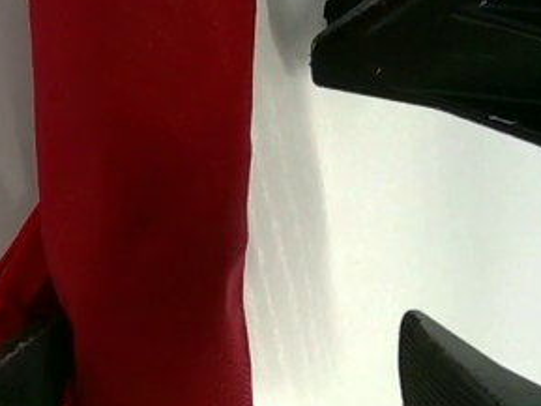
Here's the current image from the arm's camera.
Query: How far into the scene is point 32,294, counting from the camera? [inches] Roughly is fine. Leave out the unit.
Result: 5
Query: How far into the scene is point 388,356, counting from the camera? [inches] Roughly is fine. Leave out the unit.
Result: 8
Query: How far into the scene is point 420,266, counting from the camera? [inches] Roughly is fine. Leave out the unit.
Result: 8
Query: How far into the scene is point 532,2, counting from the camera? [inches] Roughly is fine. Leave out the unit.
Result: 5
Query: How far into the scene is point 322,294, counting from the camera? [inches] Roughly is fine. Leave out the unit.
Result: 8
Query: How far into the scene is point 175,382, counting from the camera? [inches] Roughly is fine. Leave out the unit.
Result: 6
